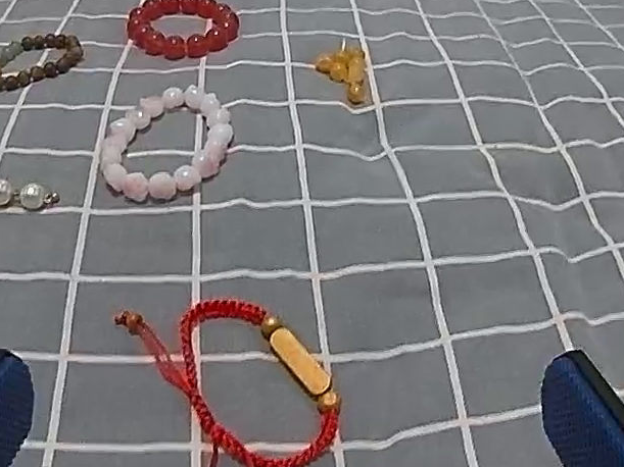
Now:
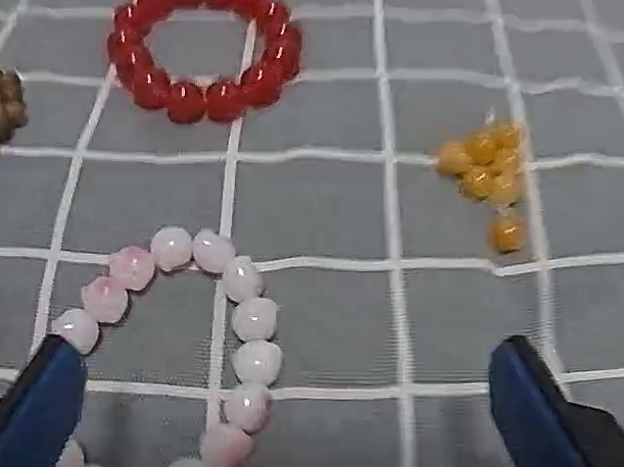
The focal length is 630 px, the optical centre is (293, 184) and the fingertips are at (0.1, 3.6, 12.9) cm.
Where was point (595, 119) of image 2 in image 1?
[419, 49]
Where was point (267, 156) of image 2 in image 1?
[221, 66]
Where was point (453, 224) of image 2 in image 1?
[324, 89]
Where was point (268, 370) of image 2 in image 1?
[225, 134]
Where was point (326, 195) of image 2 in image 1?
[254, 78]
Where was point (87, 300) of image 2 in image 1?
[127, 119]
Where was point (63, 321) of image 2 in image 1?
[114, 127]
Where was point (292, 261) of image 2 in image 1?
[237, 101]
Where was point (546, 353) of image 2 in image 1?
[381, 139]
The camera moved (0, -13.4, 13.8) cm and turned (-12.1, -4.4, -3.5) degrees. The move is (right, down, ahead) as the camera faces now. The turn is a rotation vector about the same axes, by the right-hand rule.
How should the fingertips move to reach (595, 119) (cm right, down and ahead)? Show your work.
In image 1: (419, 49)
Lens distortion: noticeable, but triangulation still works here
Without the rotation = (419, 49) rotated by (12.1, 4.4, 3.5) degrees = (494, -93)
Parallax in y = -93 − 119 = -212 px
Pixels from centre = -93 − 184 = -277 px
Depth = (focal length × move down − pixels from centre × move ahead) / parallax = (630 × (-13.4) − (-277) × 13.8) / (-212) = (-8442 − (-3822.6)) / (-212) = -4619.4 / (-212) = 21.8 cm
Right of the camera ≈ 11.4 cm
Down from the camera ≈ -2.5 cm
From the fingertips = (right, down, depth) − fingertips = (11.4, -2.5, 21.8) − (0.1, 3.6, 12.9) = (11.3, -6.1, 8.9) cm
Between the fingers? no
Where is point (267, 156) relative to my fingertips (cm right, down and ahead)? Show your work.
In image 1: (221, 66)
Lens distortion: small
Without the rotation = (221, 66) rotated by (12.1, 4.4, 3.5) degrees = (279, -82)
Parallax in y = -82 − 156 = -238 px
Pixels from centre = -82 − 184 = -266 px
Depth = (focal length × move down − pixels from centre × move ahead) / parallax = (630 × (-13.4) − (-266) × 13.8) / (-238) = (-8442 − (-3670.8)) / (-238) = -4771.2 / (-238) = 20.0 cm
Right of the camera = (x − centre x) × depth / focal length = (267 − 293) × 20.0 / 630 = -0.8 cm
Down from the camera = (y − centre y) × depth / focal length = (156 − 184) × 20.0 / 630 = -0.9 cm
From the fingertips = (right, down, depth) − fingertips = (-0.8, -0.9, 20.0) − (0.1, 3.6, 12.9) = (-0.9, -4.5, 7.1) cm
Between the fingers? no
